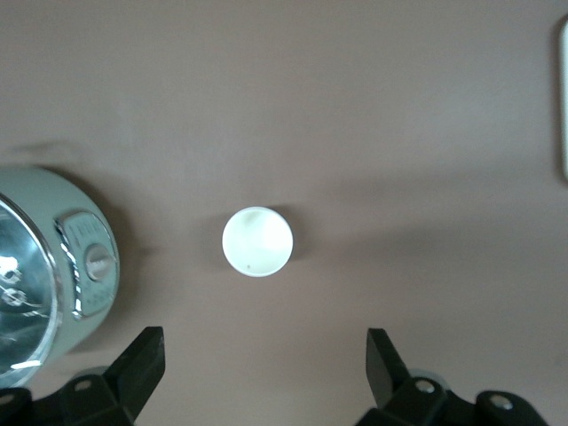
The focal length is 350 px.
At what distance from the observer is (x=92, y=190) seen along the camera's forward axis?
0.456 meters

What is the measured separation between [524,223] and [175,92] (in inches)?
19.30

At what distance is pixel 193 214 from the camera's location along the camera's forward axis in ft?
1.507

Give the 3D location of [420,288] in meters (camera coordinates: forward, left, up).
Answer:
(0.469, -0.183, -0.099)

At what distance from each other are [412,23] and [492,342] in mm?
440

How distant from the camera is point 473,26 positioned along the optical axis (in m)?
0.425

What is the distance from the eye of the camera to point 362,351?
48.2 centimetres

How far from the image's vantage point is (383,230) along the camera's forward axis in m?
0.459

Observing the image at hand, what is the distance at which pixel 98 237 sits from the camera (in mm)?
392

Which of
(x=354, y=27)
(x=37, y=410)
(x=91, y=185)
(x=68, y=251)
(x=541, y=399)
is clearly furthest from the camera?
(x=541, y=399)

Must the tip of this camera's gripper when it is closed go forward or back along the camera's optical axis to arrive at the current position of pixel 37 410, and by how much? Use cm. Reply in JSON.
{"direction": "back", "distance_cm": 6.1}

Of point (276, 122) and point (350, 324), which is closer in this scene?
point (276, 122)

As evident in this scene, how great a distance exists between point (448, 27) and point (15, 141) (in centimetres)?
57.6

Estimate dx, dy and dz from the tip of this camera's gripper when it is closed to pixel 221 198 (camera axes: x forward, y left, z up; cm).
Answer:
(29.2, 7.6, 8.7)

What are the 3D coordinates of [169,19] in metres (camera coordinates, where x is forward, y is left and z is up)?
(0.427, 0.146, 0.246)

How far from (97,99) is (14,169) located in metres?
0.129

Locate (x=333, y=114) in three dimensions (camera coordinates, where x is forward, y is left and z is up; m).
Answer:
(0.440, -0.059, 0.131)

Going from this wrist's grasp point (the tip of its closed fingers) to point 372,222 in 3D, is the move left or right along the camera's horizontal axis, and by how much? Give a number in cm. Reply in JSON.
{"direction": "right", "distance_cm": 12.4}

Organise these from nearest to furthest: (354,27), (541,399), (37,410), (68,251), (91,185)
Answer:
1. (37,410)
2. (68,251)
3. (354,27)
4. (91,185)
5. (541,399)

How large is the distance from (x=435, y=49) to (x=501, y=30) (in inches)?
3.32

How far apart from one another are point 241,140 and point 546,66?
1.300 feet

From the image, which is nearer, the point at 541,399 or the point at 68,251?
the point at 68,251

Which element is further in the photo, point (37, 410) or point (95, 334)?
point (95, 334)

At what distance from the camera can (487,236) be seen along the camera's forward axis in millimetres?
459

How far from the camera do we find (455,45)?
1.405 feet

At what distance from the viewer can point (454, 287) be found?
1.537ft

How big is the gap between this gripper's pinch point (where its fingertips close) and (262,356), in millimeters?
348
